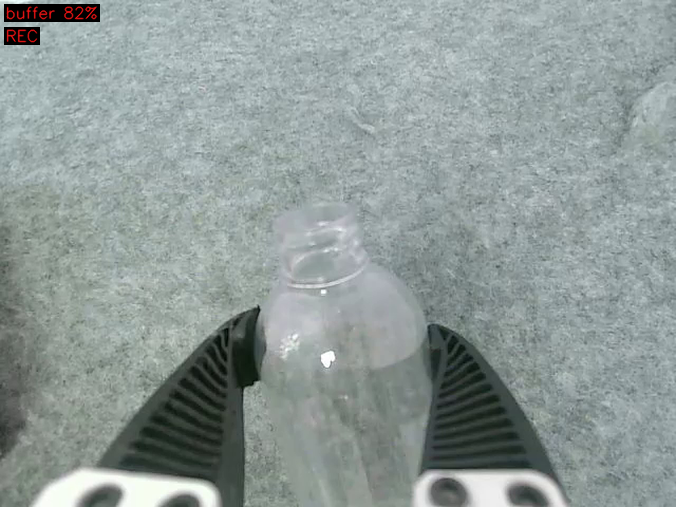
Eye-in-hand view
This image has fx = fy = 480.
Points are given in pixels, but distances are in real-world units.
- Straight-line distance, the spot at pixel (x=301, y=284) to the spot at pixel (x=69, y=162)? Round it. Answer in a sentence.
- The distance of the spot at pixel (x=301, y=284) from the spot at pixel (x=69, y=162) is about 20 cm.
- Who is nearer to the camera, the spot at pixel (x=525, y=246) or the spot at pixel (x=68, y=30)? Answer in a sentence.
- Of the two, the spot at pixel (x=525, y=246) and the spot at pixel (x=68, y=30), the one nearest the camera is the spot at pixel (x=525, y=246).
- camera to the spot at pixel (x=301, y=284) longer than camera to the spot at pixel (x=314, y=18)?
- No
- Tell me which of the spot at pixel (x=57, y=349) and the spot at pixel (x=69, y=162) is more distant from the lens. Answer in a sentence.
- As for the spot at pixel (x=57, y=349) and the spot at pixel (x=69, y=162), the farther away is the spot at pixel (x=69, y=162).
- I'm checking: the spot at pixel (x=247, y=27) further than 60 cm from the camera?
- No
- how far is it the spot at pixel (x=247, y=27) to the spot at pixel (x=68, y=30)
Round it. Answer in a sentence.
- The direct distance between the spot at pixel (x=247, y=27) and the spot at pixel (x=68, y=30) works out to 12 cm.
